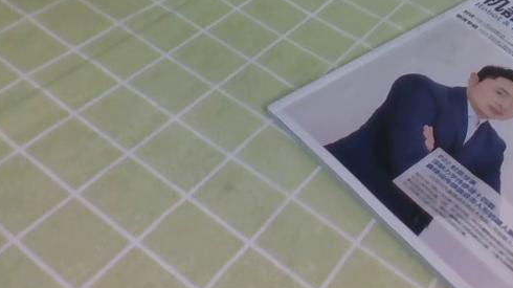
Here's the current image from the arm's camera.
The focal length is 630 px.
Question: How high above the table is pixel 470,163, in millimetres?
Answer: 0 millimeters

